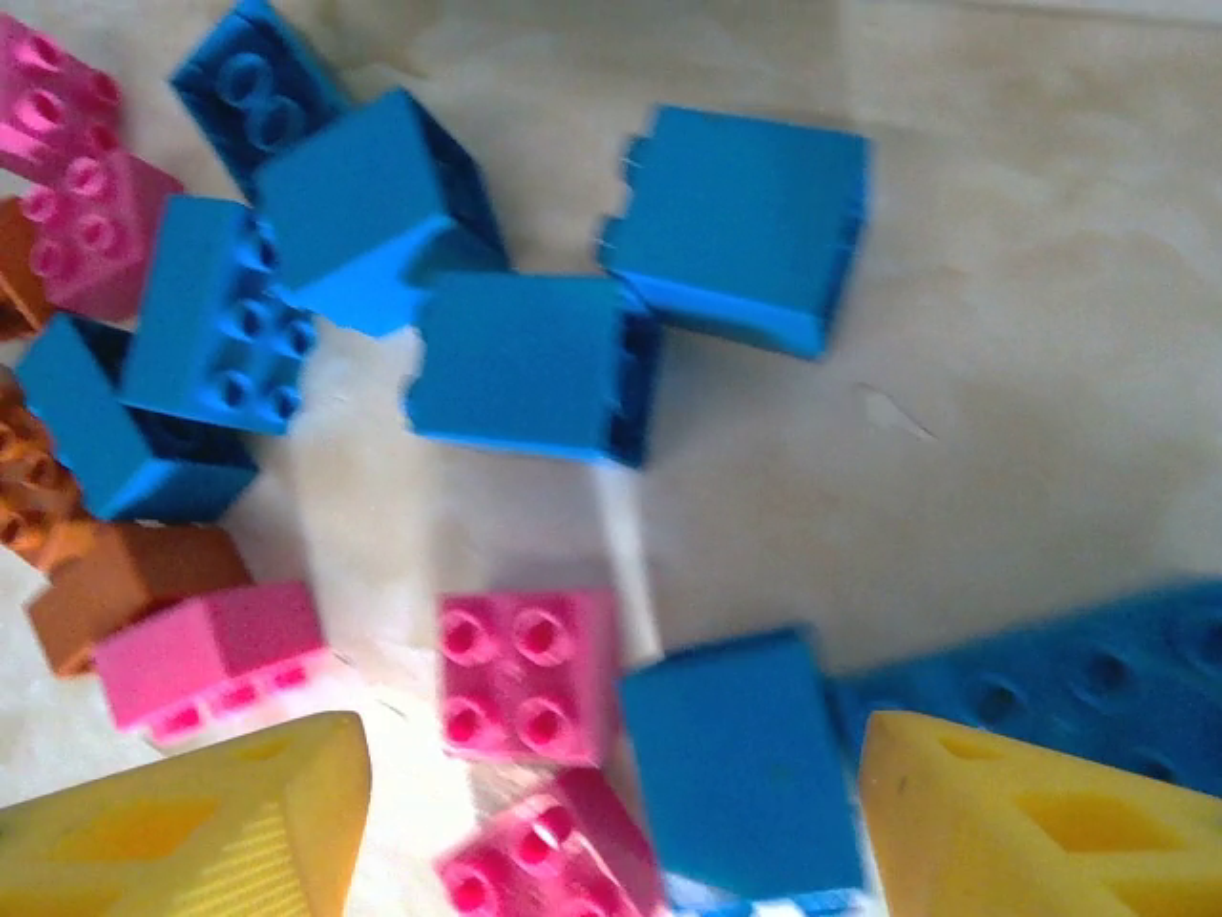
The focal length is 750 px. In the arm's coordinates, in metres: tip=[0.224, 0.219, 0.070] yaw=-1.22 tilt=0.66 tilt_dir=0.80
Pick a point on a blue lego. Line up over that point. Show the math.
Blue lego: pixel (732, 734)
Going straight down, the gripper lands at: (672, 709)
Error right in the picture: about 0.009 m
Error up in the picture: about -0.003 m
Picture right, in the arm's axes = (cos(yaw), sin(yaw)) = (cos(-1.22), sin(-1.22)) = (0.344, -0.939)
Picture up, in the arm's axes = (-sin(yaw), cos(yaw)) = (0.939, 0.344)
Move = error right * picture right + error up * picture up = 0.009 * (0.344, -0.939) + (-0.003) * (0.939, 0.344) = (0.000, -0.009) m
Goal = tip + move = (0.224, 0.219) + (0.000, -0.009) = (0.224, 0.210) m
Distance to move = sqrt(0.000^2 + (-0.009)^2) = 0.009 m
Lined up to begin with (within 0.02 m)? 0.009 < 0.02, so yes
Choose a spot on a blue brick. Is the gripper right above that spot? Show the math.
Blue brick: pixel (142, 463)
Going straight down, the gripper lands at: (672, 709)
Error right in the picture: about -0.114 m
Error up in the picture: about 0.045 m
Picture right, in the arm's axes = (cos(yaw), sin(yaw)) = (cos(-1.22), sin(-1.22)) = (0.344, -0.939)
Picture up, in the arm's axes = (-sin(yaw), cos(yaw)) = (0.939, 0.344)
Move = error right * picture right + error up * picture up = -0.114 * (0.344, -0.939) + 0.045 * (0.939, 0.344) = (0.003, 0.123) m
Goal = tip + move = (0.224, 0.219) + (0.003, 0.123) = (0.227, 0.342) m
Distance to move = sqrt(0.003^2 + 0.123^2) = 0.123 m
Lined up (within 0.02 m)? 0.123 >= 0.02, so no
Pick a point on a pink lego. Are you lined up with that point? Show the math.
Pink lego: pixel (531, 660)
Going straight down, the gripper lands at: (672, 709)
Error right in the picture: about -0.028 m
Error up in the picture: about 0.006 m
Picture right, in the arm's axes = (cos(yaw), sin(yaw)) = (cos(-1.22), sin(-1.22)) = (0.344, -0.939)
Picture up, in the arm's axes = (-sin(yaw), cos(yaw)) = (0.939, 0.344)
Move = error right * picture right + error up * picture up = -0.028 * (0.344, -0.939) + 0.006 * (0.939, 0.344) = (-0.004, 0.028) m
Goal = tip + move = (0.224, 0.219) + (-0.004, 0.028) = (0.220, 0.247) m
Distance to move = sqrt((-0.004)^2 + 0.028^2) = 0.028 m
Lined up (within 0.02 m)? 0.028 >= 0.02, so no
